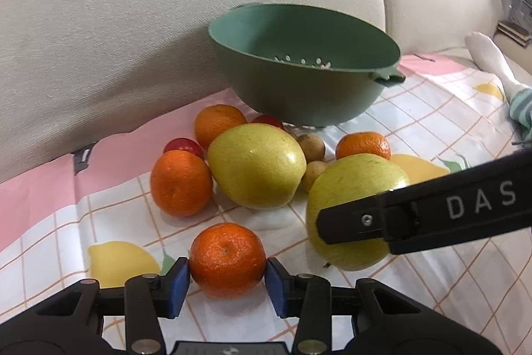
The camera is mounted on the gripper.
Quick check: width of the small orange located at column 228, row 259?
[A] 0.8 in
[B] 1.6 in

B

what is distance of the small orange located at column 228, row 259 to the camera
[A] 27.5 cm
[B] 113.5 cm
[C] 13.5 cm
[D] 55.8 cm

C

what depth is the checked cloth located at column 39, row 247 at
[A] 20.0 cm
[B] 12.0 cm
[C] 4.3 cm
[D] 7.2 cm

A

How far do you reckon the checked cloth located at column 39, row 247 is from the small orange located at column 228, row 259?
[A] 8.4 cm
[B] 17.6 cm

B

